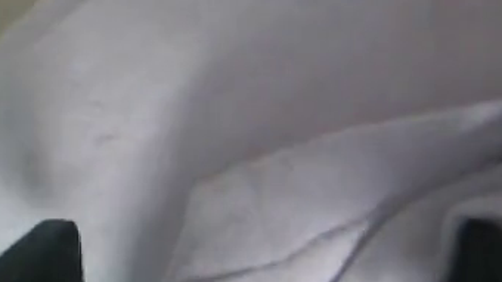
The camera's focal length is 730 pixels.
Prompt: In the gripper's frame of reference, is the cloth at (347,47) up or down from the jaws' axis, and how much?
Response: Up: 3.0 cm.

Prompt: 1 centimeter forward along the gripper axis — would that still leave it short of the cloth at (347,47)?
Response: Yes.

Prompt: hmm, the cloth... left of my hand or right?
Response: Right.

